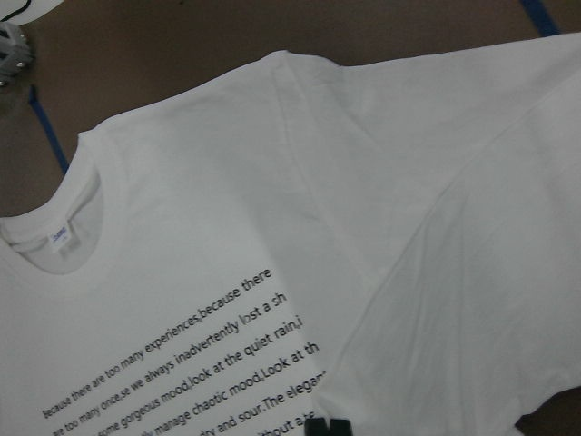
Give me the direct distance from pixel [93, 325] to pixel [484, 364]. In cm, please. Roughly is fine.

About 35 centimeters.

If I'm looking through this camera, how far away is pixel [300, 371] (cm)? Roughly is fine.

It's 34 centimeters away.

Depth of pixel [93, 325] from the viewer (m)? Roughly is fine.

Depth: 0.41 meters.

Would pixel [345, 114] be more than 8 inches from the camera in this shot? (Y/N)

Y

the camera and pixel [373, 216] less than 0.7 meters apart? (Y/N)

Y

